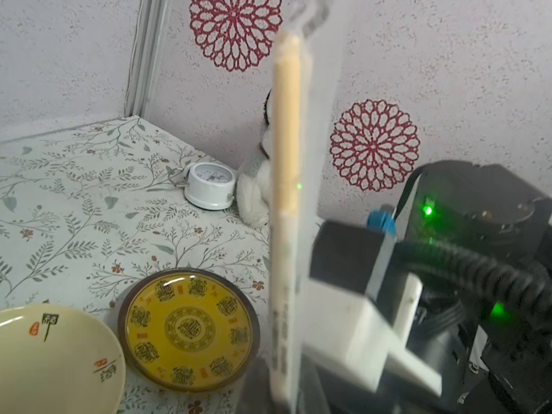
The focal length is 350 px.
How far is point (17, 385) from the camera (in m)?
0.281
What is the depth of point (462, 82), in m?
0.595
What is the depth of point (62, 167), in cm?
53.5
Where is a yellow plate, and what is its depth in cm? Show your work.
Position in the image: (187, 322)
Edge pixels: (153, 381), (222, 278)
Apparent size = sqrt((222 - 153)^2 + (381 - 278)^2) = 124 px
True size: about 13.6 cm
Depth = focal length * true size / apparent size = 350 * 13.6 / 124 = 38.4 cm
